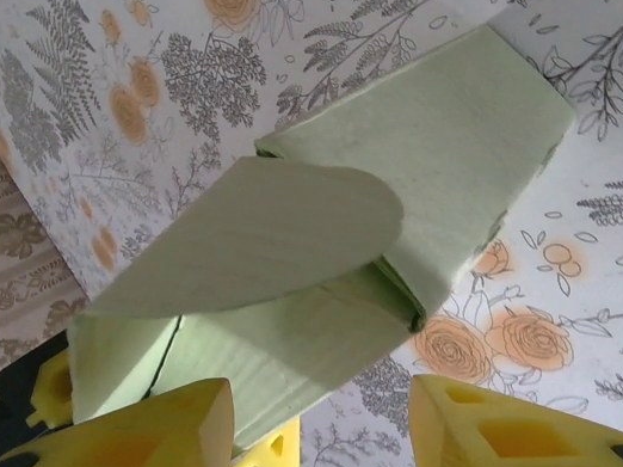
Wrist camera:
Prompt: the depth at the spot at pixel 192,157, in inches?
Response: 11.2 in

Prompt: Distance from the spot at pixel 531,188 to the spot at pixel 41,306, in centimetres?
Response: 66.2 cm

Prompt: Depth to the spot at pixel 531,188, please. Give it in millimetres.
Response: 155 mm

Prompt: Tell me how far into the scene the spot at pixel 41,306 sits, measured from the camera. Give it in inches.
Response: 25.0 in

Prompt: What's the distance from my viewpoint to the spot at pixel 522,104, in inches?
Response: 4.9 in

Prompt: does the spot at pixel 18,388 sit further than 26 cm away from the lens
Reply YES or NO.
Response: NO

